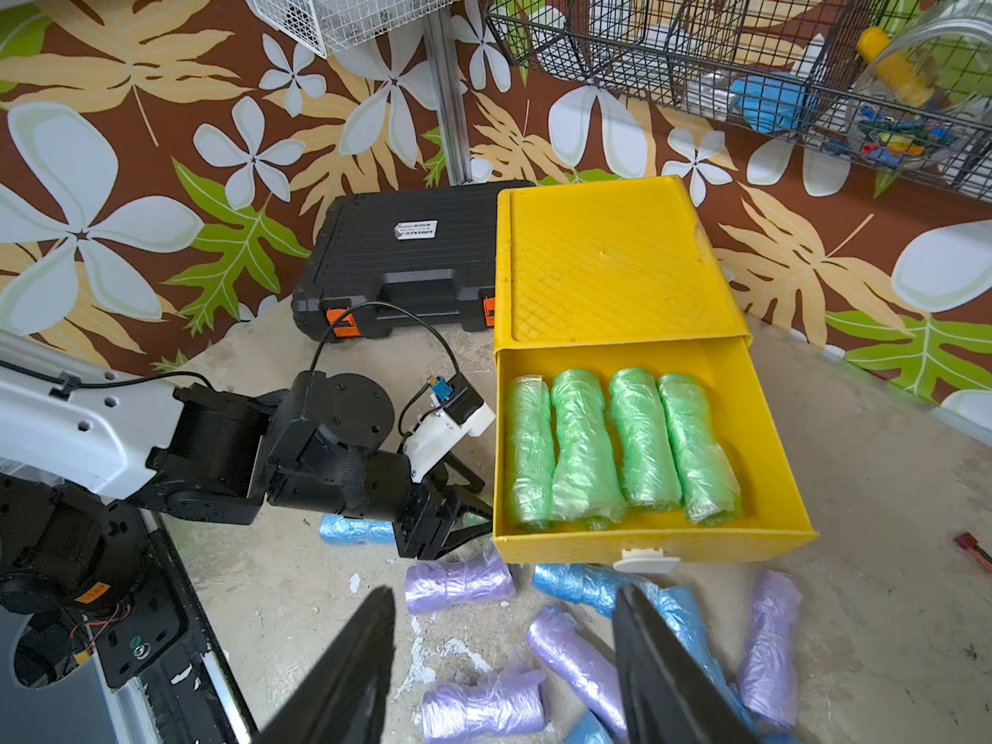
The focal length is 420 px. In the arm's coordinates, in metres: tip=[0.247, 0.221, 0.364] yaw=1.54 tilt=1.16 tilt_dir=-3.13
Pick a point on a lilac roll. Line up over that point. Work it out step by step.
Lilac roll: at (560, 646)
Spot straight below the gripper: (534, 704)
Offset right in the image ≈ 0.023 m
Offset up in the image ≈ 0.038 m
Image right, in the arm's axes = (cos(yaw), sin(yaw)) = (cos(1.54), sin(1.54)) = (0.031, 1.000)
Image up, in the arm's axes = (-sin(yaw), cos(yaw)) = (-1.000, 0.031)
Move = offset right × image right + offset up × image up = 0.023 × (0.031, 1.000) + 0.038 × (-1.000, 0.031) = (-0.037, 0.024) m
New position = tip + move = (0.247, 0.221) + (-0.037, 0.024) = (0.210, 0.245) m
Distance to move = √((-0.037)² + 0.024²) = 0.044 m
Lined up already (within 0.02 m)? 0.044 ≥ 0.02, so no
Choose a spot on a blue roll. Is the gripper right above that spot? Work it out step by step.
Blue roll: at (340, 531)
Spot straight below the gripper: (534, 704)
Offset right in the image ≈ -0.201 m
Offset up in the image ≈ 0.136 m
Image right, in the arm's axes = (cos(yaw), sin(yaw)) = (cos(1.54), sin(1.54)) = (0.031, 1.000)
Image up, in the arm's axes = (-sin(yaw), cos(yaw)) = (-1.000, 0.031)
Move = offset right × image right + offset up × image up = -0.201 × (0.031, 1.000) + 0.136 × (-1.000, 0.031) = (-0.142, -0.197) m
New position = tip + move = (0.247, 0.221) + (-0.142, -0.197) = (0.105, 0.024) m
Distance to move = √((-0.142)² + (-0.197)²) = 0.243 m
Lined up (within 0.02 m)? 0.243 ≥ 0.02, so no
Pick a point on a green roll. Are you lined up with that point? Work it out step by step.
Green roll: at (650, 487)
Spot straight below the gripper: (534, 704)
Offset right in the image ≈ 0.085 m
Offset up in the image ≈ 0.103 m
Image right, in the arm's axes = (cos(yaw), sin(yaw)) = (cos(1.54), sin(1.54)) = (0.031, 1.000)
Image up, in the arm's axes = (-sin(yaw), cos(yaw)) = (-1.000, 0.031)
Move = offset right × image right + offset up × image up = 0.085 × (0.031, 1.000) + 0.103 × (-1.000, 0.031) = (-0.100, 0.088) m
New position = tip + move = (0.247, 0.221) + (-0.100, 0.088) = (0.147, 0.309) m
Distance to move = √((-0.100)² + 0.088²) = 0.133 m
Lined up (within 0.02 m)? 0.133 ≥ 0.02, so no
